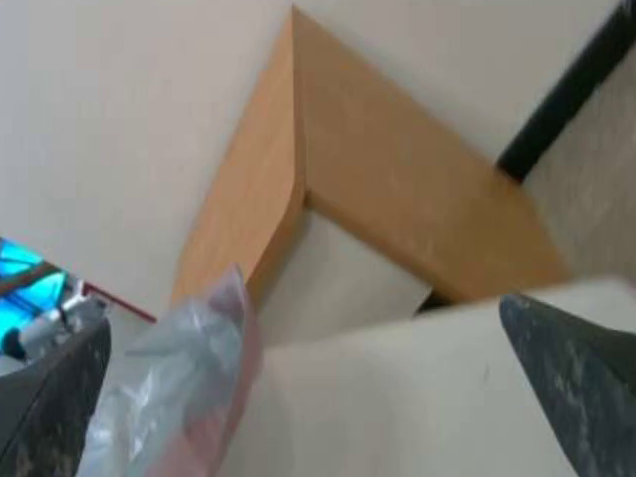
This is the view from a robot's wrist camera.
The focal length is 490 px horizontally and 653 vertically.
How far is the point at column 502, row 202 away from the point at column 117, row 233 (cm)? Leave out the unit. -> 62
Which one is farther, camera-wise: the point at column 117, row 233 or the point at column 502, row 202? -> point at column 117, row 233
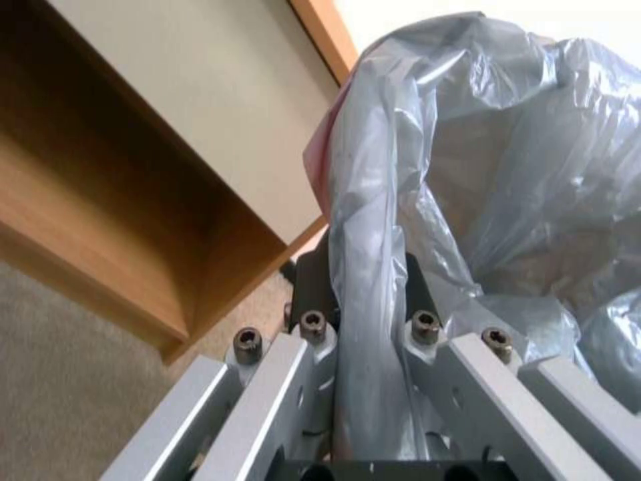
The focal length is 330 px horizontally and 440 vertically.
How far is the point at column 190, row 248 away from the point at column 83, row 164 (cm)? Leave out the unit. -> 18
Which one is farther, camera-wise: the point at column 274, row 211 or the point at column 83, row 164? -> point at column 83, row 164
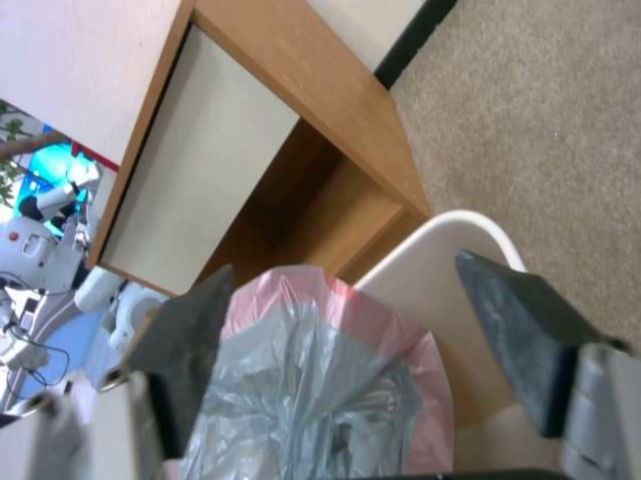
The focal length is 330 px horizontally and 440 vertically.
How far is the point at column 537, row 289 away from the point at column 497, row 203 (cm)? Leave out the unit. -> 43
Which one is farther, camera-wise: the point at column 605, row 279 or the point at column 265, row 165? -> point at column 265, row 165
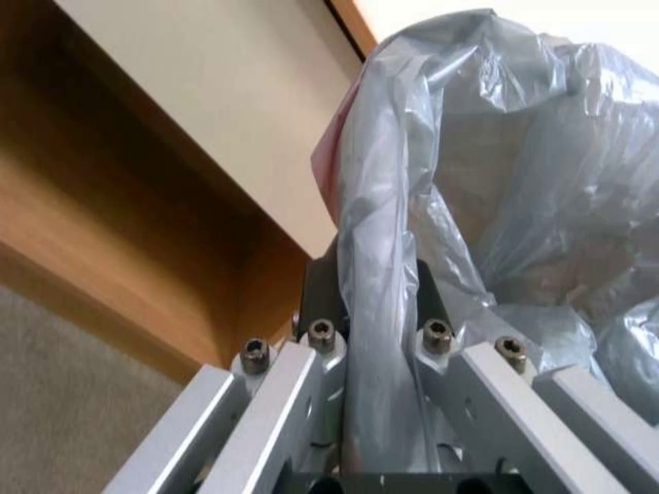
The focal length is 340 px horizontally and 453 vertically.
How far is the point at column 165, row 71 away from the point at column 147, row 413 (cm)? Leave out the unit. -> 34
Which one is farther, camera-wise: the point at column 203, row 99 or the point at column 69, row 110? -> point at column 69, row 110
